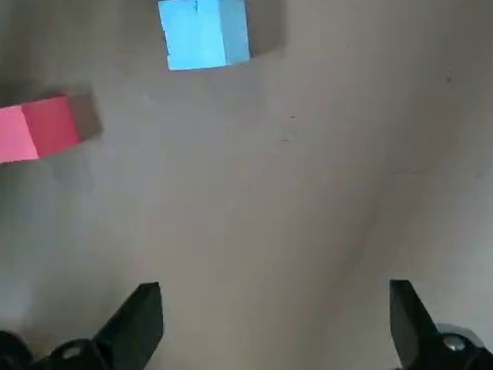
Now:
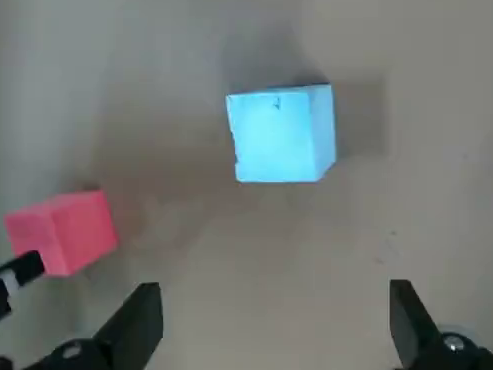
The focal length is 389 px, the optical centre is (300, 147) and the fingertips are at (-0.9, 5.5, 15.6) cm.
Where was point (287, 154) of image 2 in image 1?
[204, 46]
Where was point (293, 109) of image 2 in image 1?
[207, 10]
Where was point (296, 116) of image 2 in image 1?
[209, 15]
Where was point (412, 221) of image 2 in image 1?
[307, 104]
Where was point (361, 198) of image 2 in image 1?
[269, 88]
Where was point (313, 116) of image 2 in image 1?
[222, 15]
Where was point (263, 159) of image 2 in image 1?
[187, 51]
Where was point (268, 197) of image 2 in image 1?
[194, 83]
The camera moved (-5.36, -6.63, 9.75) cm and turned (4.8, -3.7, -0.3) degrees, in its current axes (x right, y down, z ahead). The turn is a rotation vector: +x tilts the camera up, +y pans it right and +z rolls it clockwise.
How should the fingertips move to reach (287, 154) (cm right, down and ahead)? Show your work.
Same point in image 1: (204, 46)
Lens distortion: small
Corrected for the turn = (204, 46) rotated by (-4.8, 3.7, 0.3) degrees = (232, 81)
Shift in y = 81 - 154 = -73 px
Pixels from centre = 81 - 147 = -66 px
Depth = (focal length * move down - pixels from centre * move ahead) / shift = (389 * (-6.63) - (-66) * 9.75) / (-73) = (-2579.07 - (-643.5)) / (-73) = -1935.57 / (-73) = 26.5 cm
Right of the camera = (x - centre x) * depth / focal length = (287 - 300) * 26.5 / 389 = -0.9 cm
Down from the camera = (y - centre y) * depth / focal length = (154 - 147) * 26.5 / 389 = 0.5 cm
From the fingertips = (right, down, depth) - fingertips = (-0.9, 0.5, 26.5) - (-0.9, 5.5, 15.6) = (0.0, -5.0, 10.9) cm
Between the fingers? no
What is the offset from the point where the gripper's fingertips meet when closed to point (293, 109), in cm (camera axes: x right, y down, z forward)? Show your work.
Same point in image 1: (207, 10)
Lens distortion: small
Corrected for the turn = (207, 10) rotated by (-4.8, 3.7, 0.3) degrees = (236, 47)
Shift in y = 47 - 109 = -62 px
Pixels from centre = 47 - 147 = -100 px
Depth = (focal length * move down - pixels from centre * move ahead) / shift = (389 * (-6.63) - (-100) * 9.75) / (-62) = (-2579.07 - (-975)) / (-62) = -1604.07 / (-62) = 25.9 cm
Right of the camera = (x - centre x) * depth / focal length = (293 - 300) * 25.9 / 389 = -0.5 cm
Down from the camera = (y - centre y) * depth / focal length = (109 - 147) * 25.9 / 389 = -2.5 cm
From the fingertips = (right, down, depth) - fingertips = (-0.5, -2.5, 25.9) - (-0.9, 5.5, 15.6) = (0.4, -8.0, 10.3) cm
Between the fingers? no
